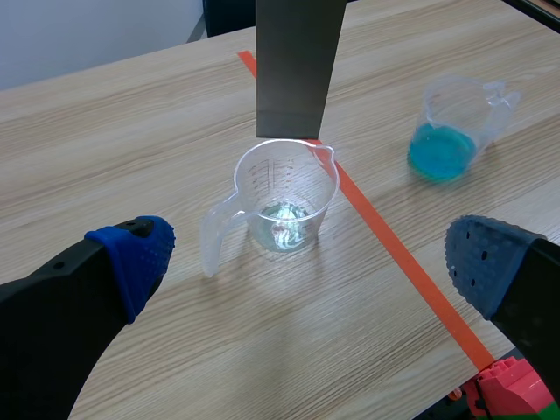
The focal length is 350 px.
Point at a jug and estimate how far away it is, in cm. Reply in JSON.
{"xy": [284, 178], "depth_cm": 36.7}
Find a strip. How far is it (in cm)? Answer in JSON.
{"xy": [467, 340], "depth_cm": 31.7}
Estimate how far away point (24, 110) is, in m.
0.474
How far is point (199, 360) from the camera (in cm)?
30.5
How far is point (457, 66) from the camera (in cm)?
55.0
